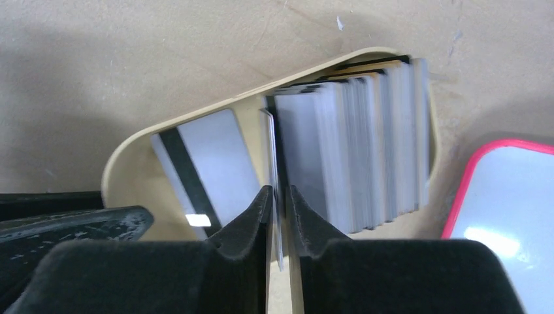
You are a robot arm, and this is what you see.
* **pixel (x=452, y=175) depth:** 23 centimetres
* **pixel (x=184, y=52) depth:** 17 centimetres
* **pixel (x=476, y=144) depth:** 23 centimetres
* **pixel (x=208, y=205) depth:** 19 centimetres
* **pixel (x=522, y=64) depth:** 22 centimetres
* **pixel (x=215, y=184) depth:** 18 centimetres
